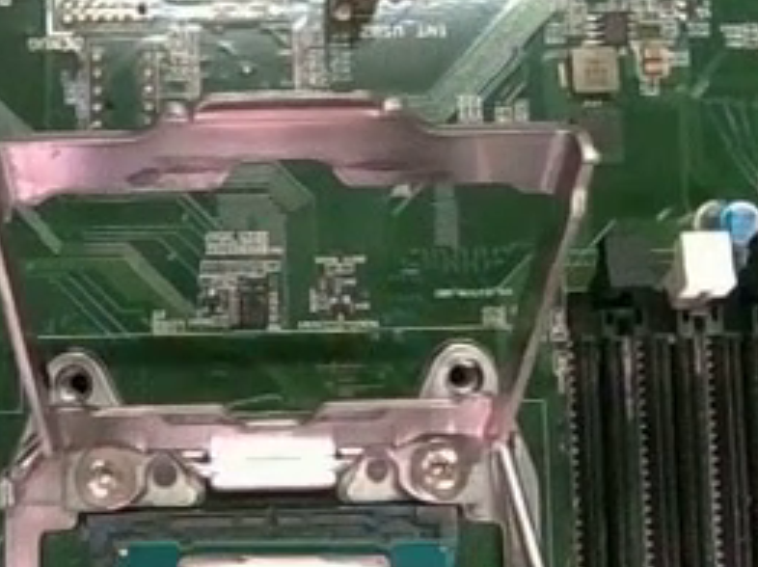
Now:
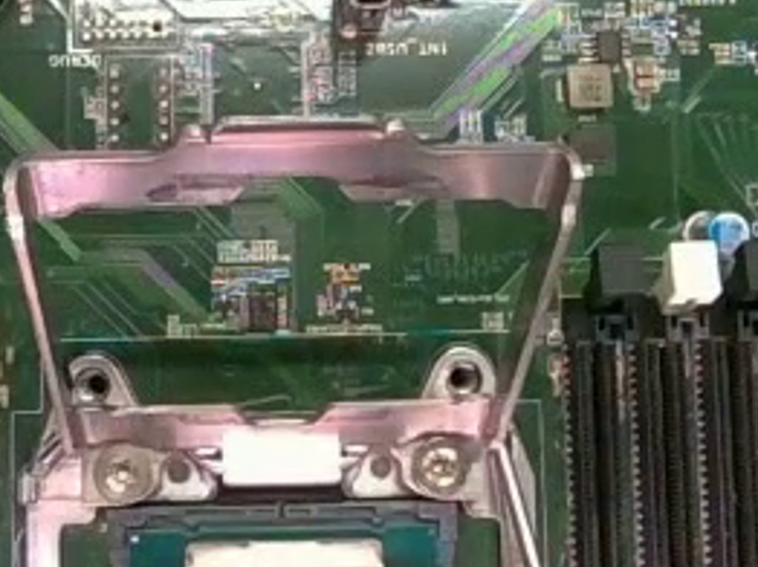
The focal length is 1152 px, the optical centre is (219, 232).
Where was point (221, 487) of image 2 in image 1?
[209, 491]
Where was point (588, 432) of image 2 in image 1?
[595, 432]
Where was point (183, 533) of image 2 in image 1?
[175, 546]
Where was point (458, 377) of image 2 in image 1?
[458, 375]
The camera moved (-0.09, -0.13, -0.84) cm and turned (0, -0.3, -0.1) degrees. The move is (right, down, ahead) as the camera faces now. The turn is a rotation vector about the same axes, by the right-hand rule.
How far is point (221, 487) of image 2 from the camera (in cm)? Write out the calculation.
In image 1: (209, 491)
Lens distortion: small
Corrected for the turn = (209, 491) rotated by (0, 0.3, 0.1) degrees = (215, 491)
Disparity in x = 215 - 221 = -6 px, too small to triangulate
Estimated depth ≈ 16.9 cm
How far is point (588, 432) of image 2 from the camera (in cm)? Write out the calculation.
In image 1: (595, 432)
Lens distortion: small
Corrected for the turn = (595, 432) rotated by (0, 0.3, 0.1) degrees = (601, 433)
Disparity in x = 601 - 588 = 13 px
Pixels from centre = 601 - 219 = 382 px
Depth = (focal length * move right - pixels from centre * move ahead) / disparity = (1152 * (-0.09) - 382 * (-0.84)) / 13 = (-103.68 - (-320.88)) / 13 = 217.2 / 13 = 16.7 cm
